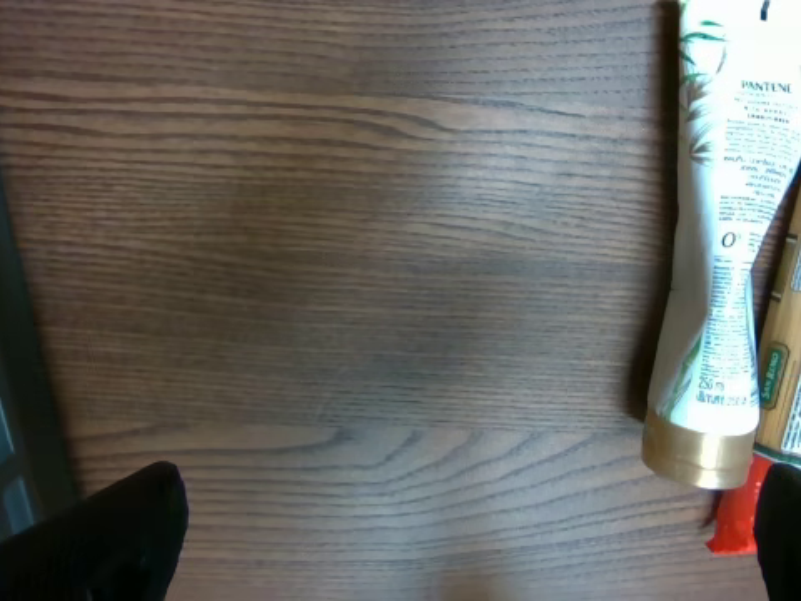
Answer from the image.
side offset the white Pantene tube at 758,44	0.121 meters to the right.
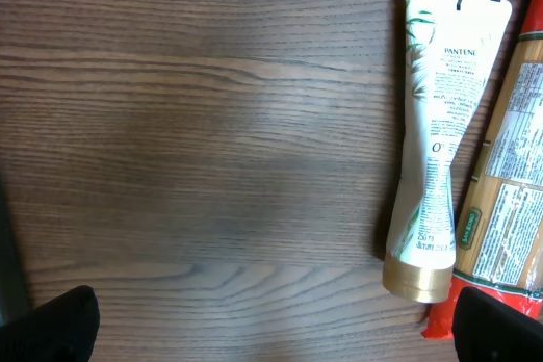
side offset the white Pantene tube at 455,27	0.121 meters to the right.
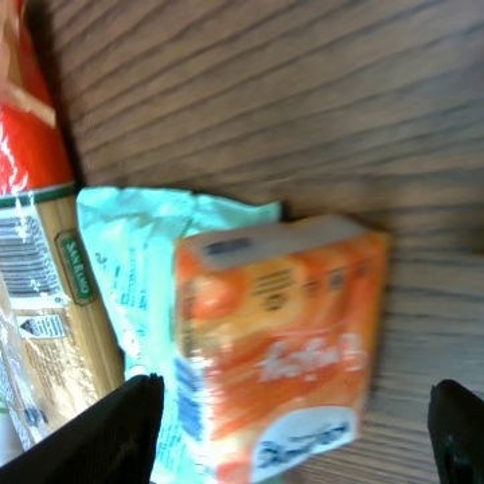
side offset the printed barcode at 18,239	0.113 meters to the left.
